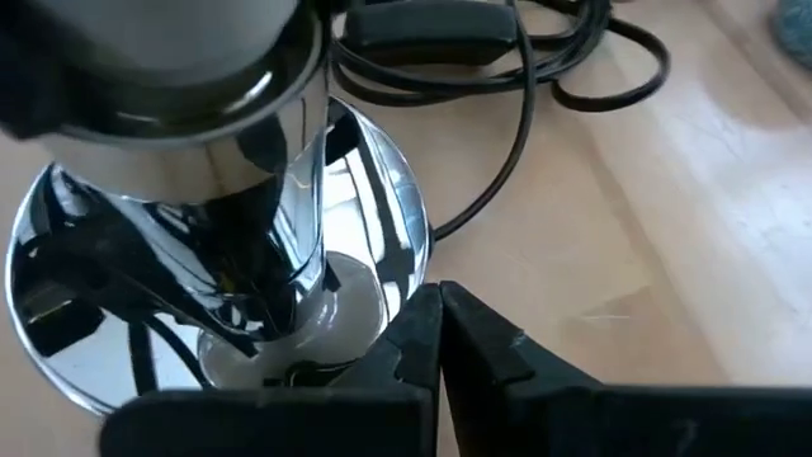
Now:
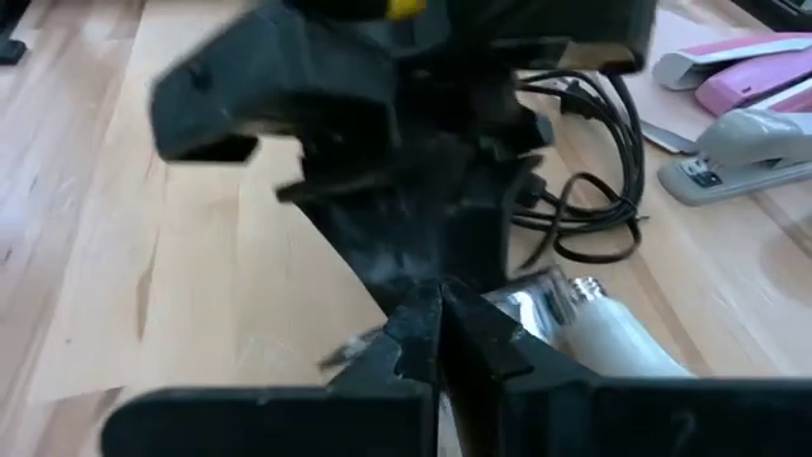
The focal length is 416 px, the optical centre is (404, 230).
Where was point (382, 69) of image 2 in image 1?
moved
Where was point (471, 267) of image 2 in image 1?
moved
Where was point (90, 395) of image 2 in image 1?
out of view
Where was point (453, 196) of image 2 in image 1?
moved
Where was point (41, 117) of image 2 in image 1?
out of view
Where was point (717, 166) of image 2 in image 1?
out of view
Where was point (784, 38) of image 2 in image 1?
out of view
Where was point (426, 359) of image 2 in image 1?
on the gripper
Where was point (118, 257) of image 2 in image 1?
out of view
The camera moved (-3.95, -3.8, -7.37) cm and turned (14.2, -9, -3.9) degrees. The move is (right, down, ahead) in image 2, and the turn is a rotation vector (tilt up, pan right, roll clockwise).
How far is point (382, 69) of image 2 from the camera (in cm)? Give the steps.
Same point in image 1: it moved, so can't triangulate
Depth by eye ≈ 9.6 cm
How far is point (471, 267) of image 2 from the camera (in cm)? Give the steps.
Same point in image 1: it moved, so can't triangulate
Depth by eye ≈ 13.9 cm
